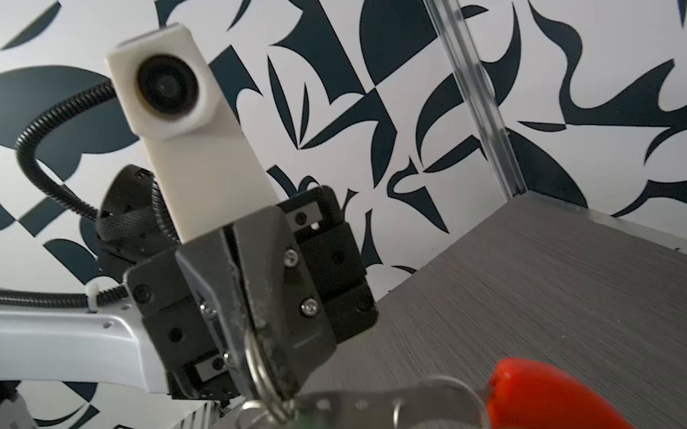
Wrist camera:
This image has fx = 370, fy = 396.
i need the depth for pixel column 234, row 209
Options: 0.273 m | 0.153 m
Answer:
0.153 m
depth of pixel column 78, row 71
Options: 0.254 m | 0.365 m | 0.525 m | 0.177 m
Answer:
0.525 m
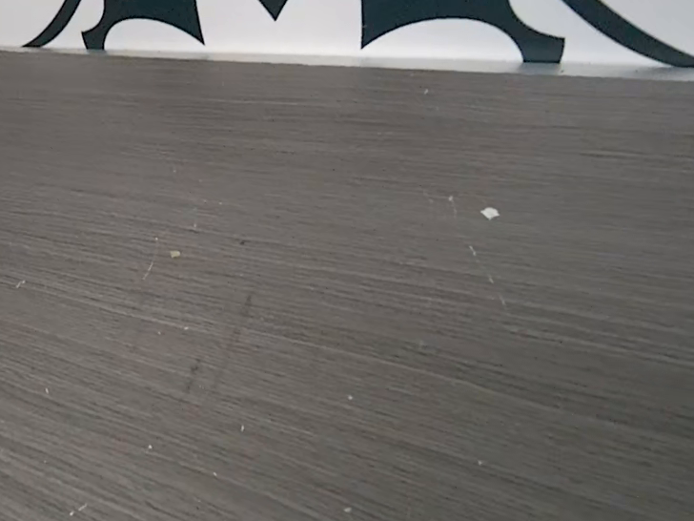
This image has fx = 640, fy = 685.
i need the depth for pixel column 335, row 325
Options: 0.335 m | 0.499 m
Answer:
0.335 m
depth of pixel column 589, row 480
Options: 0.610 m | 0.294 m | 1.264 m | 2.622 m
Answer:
0.294 m
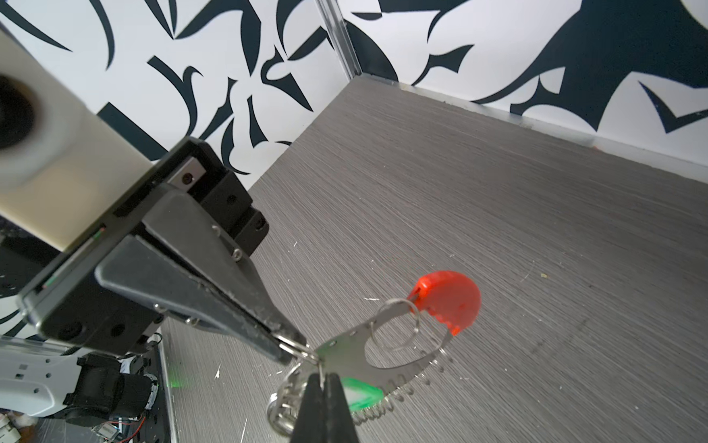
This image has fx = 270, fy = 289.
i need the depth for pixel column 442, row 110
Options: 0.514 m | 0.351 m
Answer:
0.514 m
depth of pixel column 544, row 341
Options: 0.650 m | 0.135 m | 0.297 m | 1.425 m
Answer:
0.297 m
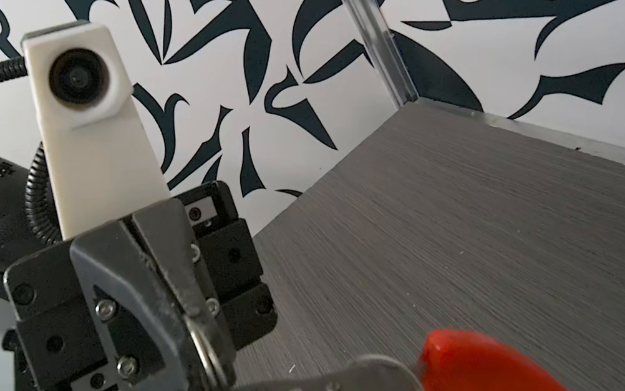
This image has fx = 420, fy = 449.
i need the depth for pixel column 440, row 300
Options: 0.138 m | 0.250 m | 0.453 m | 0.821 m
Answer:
0.453 m
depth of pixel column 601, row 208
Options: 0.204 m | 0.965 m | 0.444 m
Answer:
0.444 m
